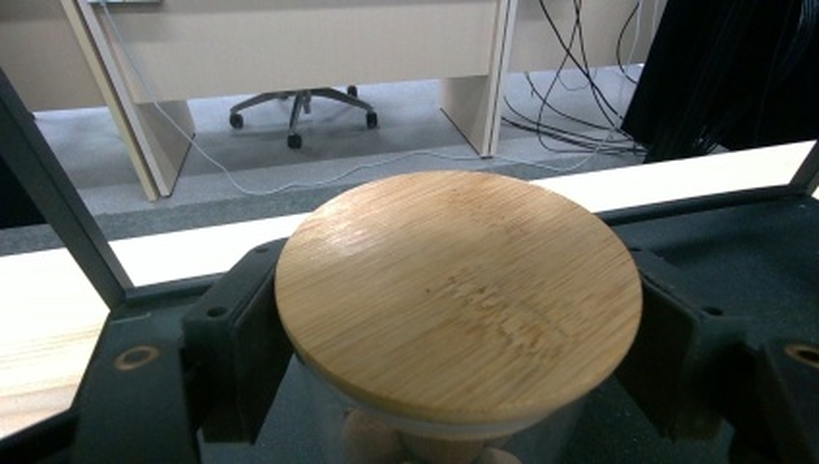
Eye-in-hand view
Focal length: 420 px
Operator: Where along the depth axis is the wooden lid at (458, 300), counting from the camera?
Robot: 6.1 centimetres.
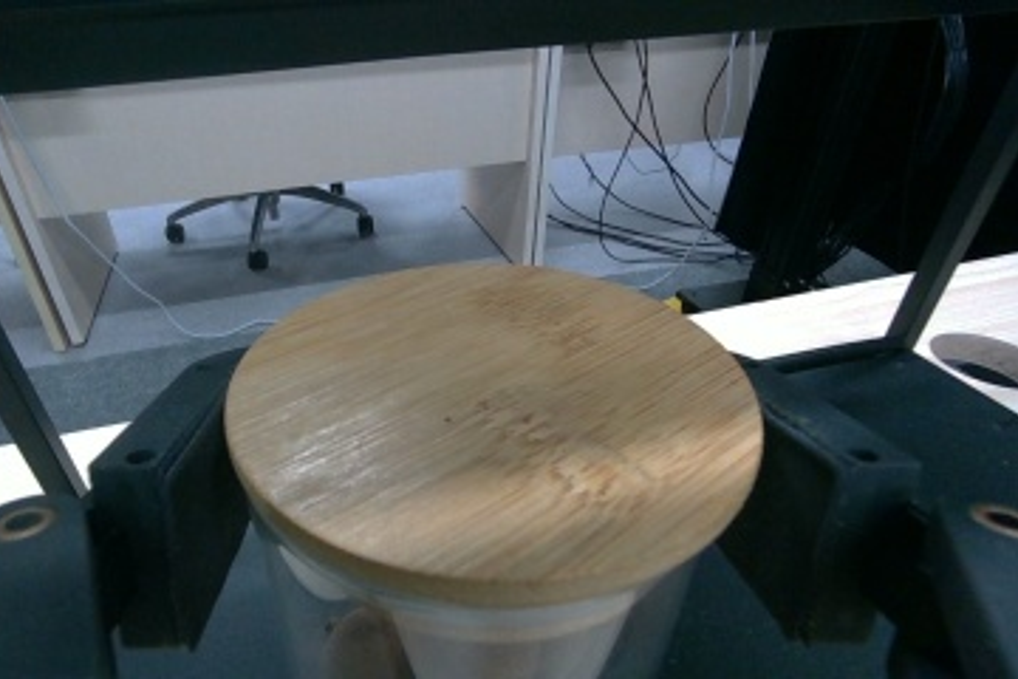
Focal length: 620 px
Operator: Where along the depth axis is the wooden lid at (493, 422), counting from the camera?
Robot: 6.3 centimetres.
